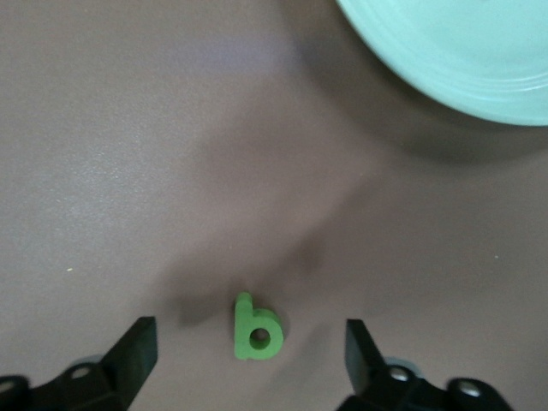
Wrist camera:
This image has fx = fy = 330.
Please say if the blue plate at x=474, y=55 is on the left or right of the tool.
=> Right.
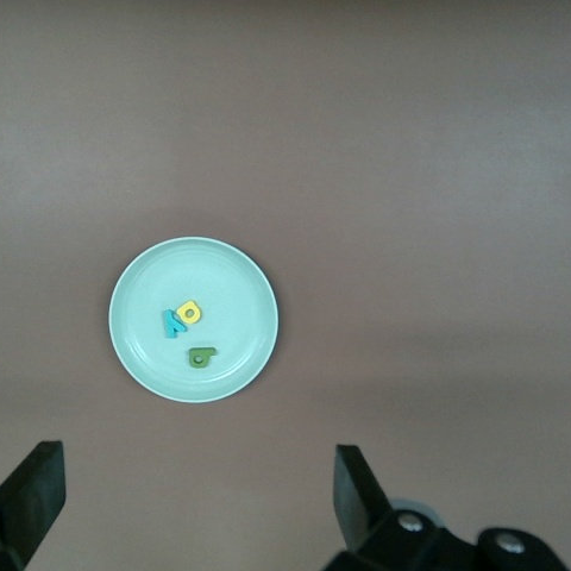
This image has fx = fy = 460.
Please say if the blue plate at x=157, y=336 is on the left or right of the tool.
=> Left.
